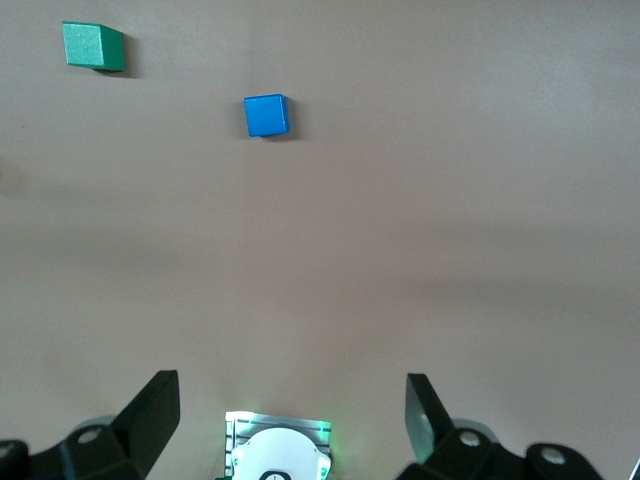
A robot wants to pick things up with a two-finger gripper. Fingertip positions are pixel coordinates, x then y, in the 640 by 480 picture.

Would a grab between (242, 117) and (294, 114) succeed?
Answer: Yes

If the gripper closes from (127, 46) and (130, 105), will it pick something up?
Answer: No

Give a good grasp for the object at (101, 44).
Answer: [[93, 16], [104, 79]]

